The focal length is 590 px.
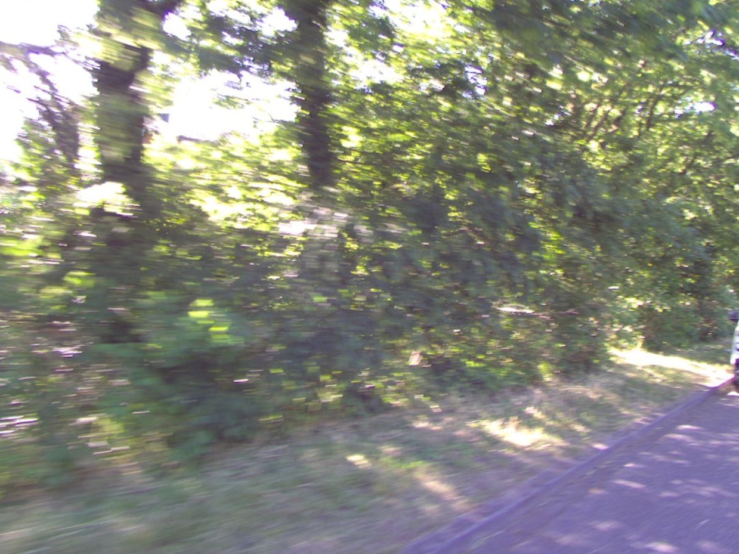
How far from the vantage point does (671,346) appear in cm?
1426

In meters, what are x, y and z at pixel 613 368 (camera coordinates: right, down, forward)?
(3.91, 1.42, 9.83)

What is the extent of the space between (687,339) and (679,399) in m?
7.78

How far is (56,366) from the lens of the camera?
365cm

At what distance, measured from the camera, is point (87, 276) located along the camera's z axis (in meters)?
4.03

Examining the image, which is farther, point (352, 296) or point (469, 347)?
point (469, 347)

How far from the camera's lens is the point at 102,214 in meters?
5.42

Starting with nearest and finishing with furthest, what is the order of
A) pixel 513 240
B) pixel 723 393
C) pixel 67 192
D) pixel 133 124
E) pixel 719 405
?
pixel 133 124 → pixel 67 192 → pixel 513 240 → pixel 719 405 → pixel 723 393

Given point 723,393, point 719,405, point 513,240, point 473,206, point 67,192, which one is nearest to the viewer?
point 67,192

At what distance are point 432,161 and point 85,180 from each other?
3.87 metres

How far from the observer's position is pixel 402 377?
21.8ft

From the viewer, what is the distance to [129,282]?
5.54 meters

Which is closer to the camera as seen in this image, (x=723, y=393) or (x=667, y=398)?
(x=667, y=398)

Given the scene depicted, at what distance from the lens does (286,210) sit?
16.8 feet

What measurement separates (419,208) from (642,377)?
5750 millimetres

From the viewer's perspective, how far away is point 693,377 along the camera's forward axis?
10078 millimetres

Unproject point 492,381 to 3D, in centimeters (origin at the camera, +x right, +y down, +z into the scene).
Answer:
(143, 118, 701)

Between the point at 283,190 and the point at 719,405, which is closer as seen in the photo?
the point at 283,190

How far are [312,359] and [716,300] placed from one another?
16263mm

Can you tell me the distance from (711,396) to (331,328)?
7053mm

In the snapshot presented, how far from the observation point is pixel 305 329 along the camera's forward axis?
4493 millimetres

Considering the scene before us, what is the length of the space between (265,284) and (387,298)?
3.55ft

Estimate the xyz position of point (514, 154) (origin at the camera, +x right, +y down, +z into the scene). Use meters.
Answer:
(1.40, -1.15, 5.92)
